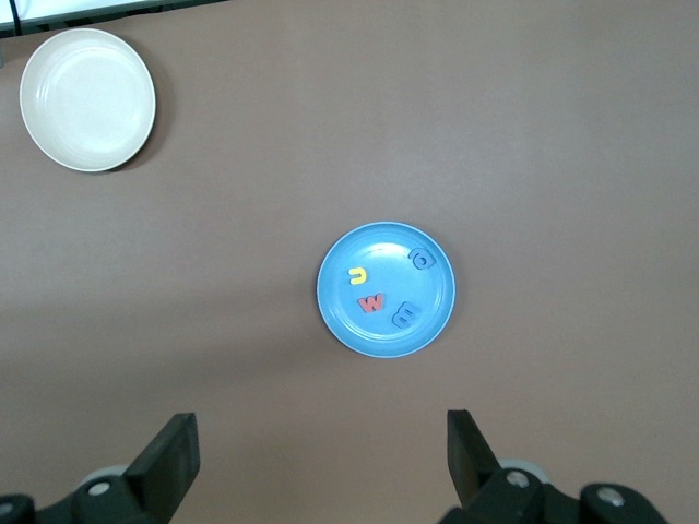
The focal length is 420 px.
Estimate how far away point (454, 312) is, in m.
0.629
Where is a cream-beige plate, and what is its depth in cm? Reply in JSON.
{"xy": [85, 87], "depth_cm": 61.6}
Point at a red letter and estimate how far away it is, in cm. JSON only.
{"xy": [369, 305], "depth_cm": 63.0}
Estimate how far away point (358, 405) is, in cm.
64.9
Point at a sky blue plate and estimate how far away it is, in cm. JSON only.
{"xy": [387, 288], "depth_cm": 62.8}
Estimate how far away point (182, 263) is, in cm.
64.1
